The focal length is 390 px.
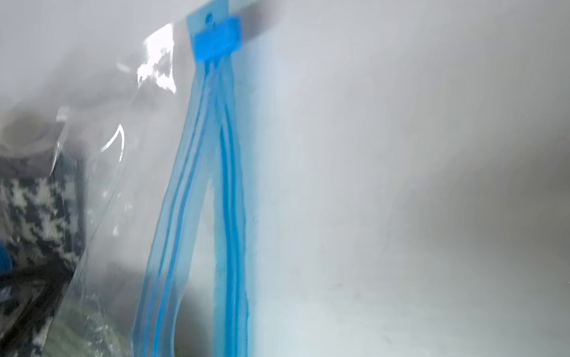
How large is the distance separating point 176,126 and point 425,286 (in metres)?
0.16

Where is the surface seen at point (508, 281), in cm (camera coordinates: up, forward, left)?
(-3.3, 13.4, -7.6)

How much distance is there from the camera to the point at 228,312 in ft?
0.63

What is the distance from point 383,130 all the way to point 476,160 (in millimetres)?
36

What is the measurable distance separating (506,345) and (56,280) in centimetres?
27.3

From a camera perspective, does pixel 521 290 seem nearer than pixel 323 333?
Yes

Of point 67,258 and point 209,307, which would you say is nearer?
point 209,307

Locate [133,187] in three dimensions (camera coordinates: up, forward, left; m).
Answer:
(-0.006, 0.251, 0.101)

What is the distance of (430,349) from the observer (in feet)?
0.47

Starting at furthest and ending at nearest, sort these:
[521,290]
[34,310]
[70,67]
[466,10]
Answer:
[70,67] > [34,310] > [466,10] > [521,290]

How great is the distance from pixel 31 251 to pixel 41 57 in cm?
18.0

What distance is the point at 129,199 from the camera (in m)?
0.25

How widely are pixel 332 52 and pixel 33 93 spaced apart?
12.49 inches

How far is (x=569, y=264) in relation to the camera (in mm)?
126

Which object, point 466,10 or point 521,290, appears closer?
point 521,290

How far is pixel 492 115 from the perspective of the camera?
14.4 centimetres

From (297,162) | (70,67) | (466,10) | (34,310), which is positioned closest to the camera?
(466,10)

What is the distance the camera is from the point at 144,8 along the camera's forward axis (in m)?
0.27

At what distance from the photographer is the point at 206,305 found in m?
0.20

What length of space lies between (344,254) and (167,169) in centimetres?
12.2

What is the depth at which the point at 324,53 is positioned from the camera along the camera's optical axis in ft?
0.60

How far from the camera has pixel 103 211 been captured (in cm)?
26.8

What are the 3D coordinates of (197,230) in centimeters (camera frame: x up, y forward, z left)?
(-2.8, 21.3, 5.0)
